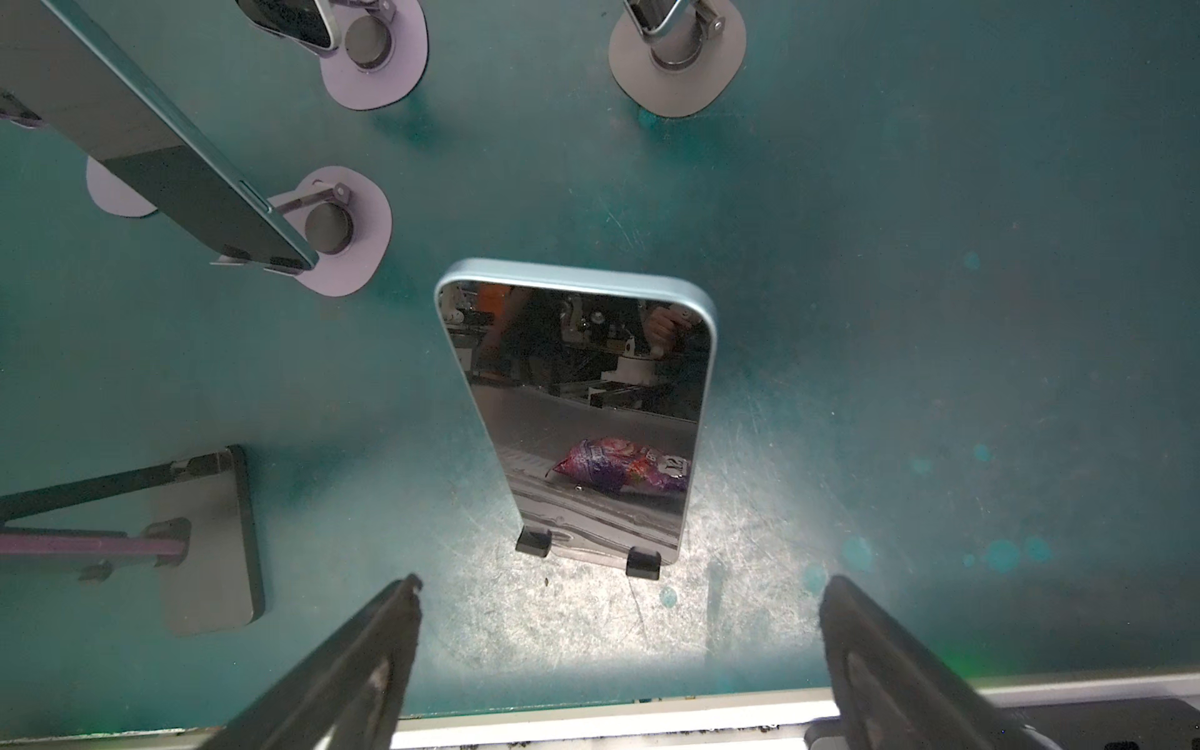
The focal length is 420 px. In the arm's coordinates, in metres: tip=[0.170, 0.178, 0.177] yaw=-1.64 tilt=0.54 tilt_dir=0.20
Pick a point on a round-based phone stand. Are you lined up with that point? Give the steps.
Round-based phone stand: at (372, 71)
Going straight down, the gripper lands at: (646, 513)
Gap right in the image ≈ -0.206 m
Gap up in the image ≈ 0.258 m
Image right, in the arm's axes = (cos(yaw), sin(yaw)) = (cos(-1.64), sin(-1.64)) = (-0.069, -0.998)
Image up, in the arm's axes = (-sin(yaw), cos(yaw)) = (0.998, -0.069)
Move = gap right * image right + gap up * image up = -0.206 * (-0.069, -0.998) + 0.258 * (0.998, -0.069) = (0.272, 0.188) m
Target = tip + move = (0.170, 0.178) + (0.272, 0.188) = (0.442, 0.366) m
Length of the move = sqrt(0.272^2 + 0.188^2) = 0.331 m
Lined up (within 0.02 m)? 0.331 >= 0.02, so no
